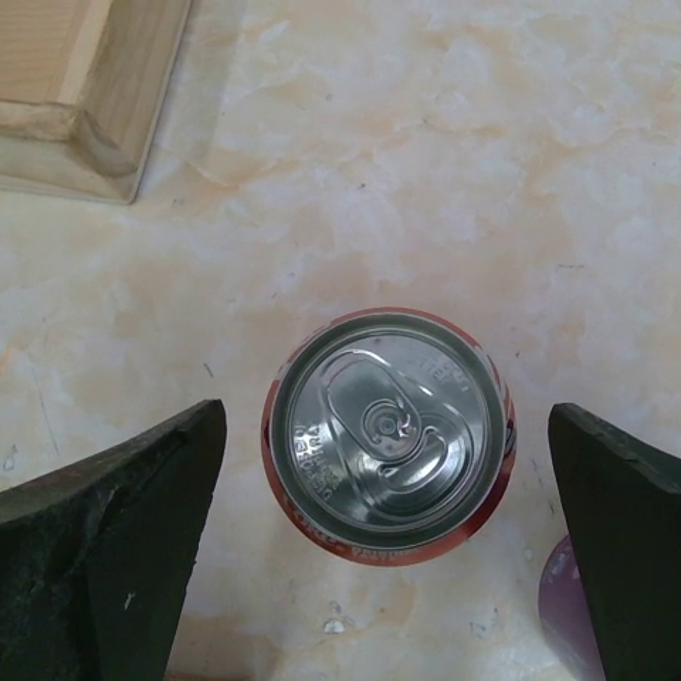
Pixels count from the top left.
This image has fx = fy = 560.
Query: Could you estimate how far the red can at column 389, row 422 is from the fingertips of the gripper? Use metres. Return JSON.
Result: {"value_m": 0.023}
